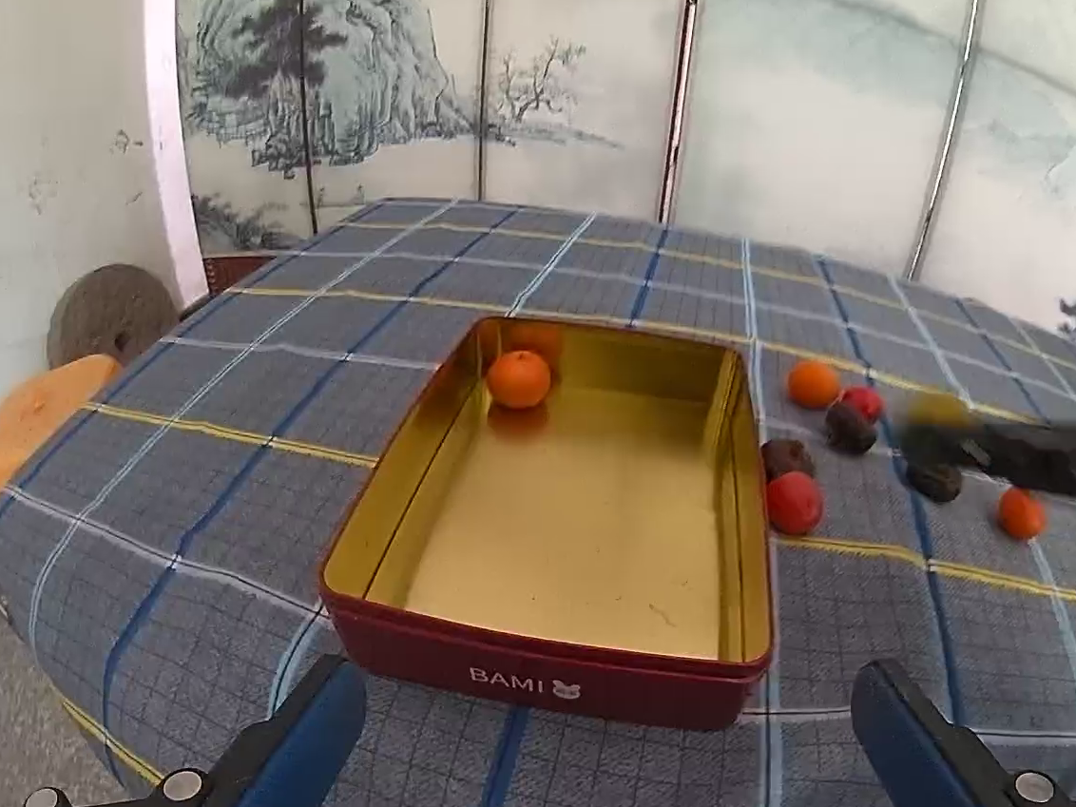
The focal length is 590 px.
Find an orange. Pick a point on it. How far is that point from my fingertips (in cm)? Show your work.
Where the fingertips would meet: pixel (604, 641), depth ≈ 13.1 cm
Orange: pixel (521, 375), depth ≈ 35.7 cm
Ahead = object depth − fingertip depth = 35.7 − 13.1 = 22.6 cm
Right of the fingertips ≈ -5.2 cm
Down from the fingertips ≈ -10.5 cm
Straight-line distance = √(ahead² + right² + down²) = √(22.6² + (-5.2)² + (-10.5)²) = 25.5 cm
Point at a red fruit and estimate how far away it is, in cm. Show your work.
Position in the image: (796, 504)
Edge pixels: (794, 471), (794, 535)
Size in the image = 535 − 471 = 64 px
Actual size ≈ 3.5 cm
Distance = focal length × actual size ÷ size in the image = 590 × 3.5 ÷ 64 = 32.3 cm
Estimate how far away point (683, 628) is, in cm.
26.2
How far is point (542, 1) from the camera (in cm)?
86.1
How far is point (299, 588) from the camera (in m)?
0.255
